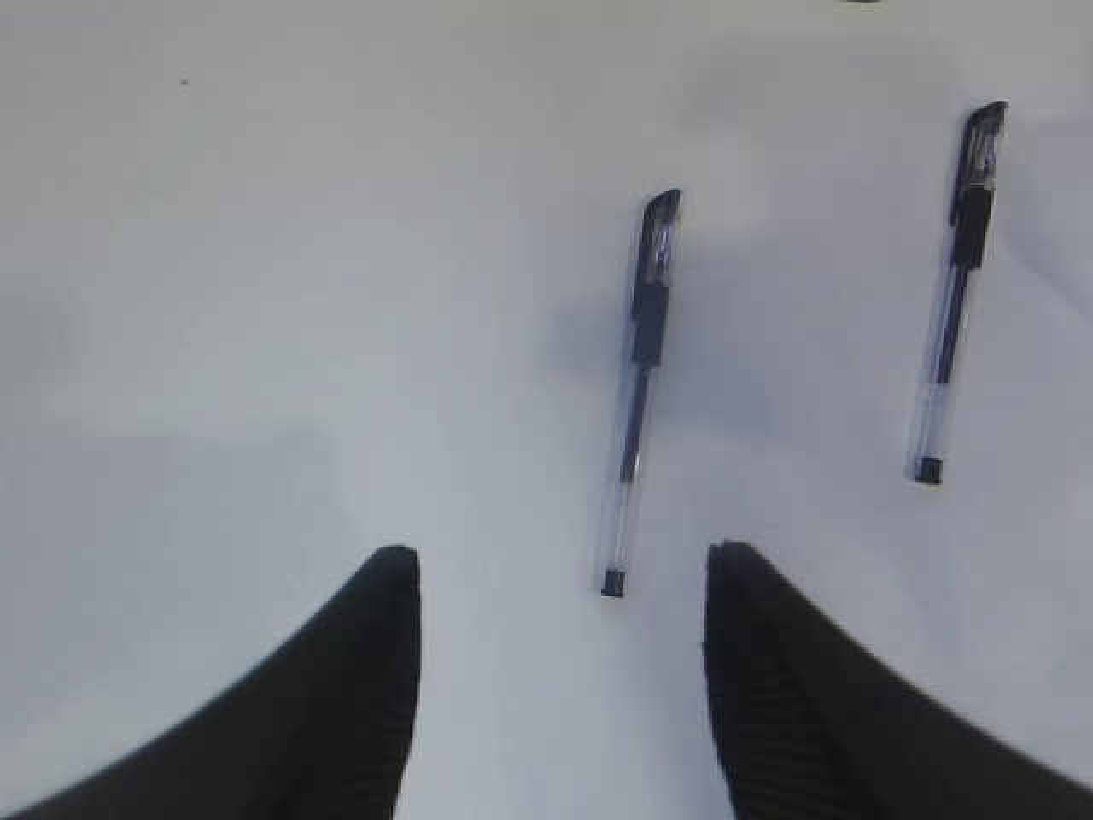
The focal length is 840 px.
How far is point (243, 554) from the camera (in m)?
0.295
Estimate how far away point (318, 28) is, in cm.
33.5
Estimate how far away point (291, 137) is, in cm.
32.6
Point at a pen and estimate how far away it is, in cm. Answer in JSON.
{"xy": [651, 294], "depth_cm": 30.9}
